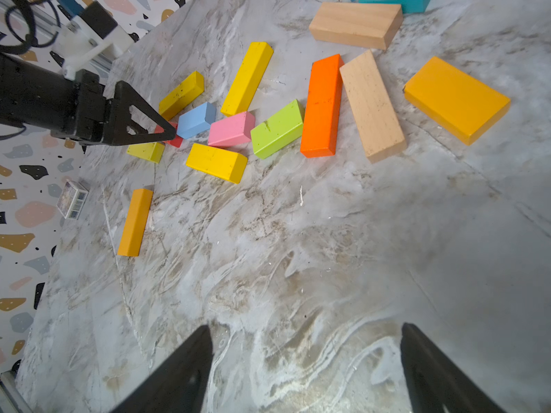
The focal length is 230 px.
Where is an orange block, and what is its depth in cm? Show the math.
Position in the image: (324, 89)
Edges: (317, 156), (327, 57)
Size in the image = √((327 − 317)² + (156 − 57)²) = 100 px
Physical size ≈ 9.0 cm
Depth = focal length × physical size / size in the image = 230 × 9.0 / 100 = 20.7 cm
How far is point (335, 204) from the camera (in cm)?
19.4
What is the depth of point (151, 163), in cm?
37.2
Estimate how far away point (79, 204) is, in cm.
46.9
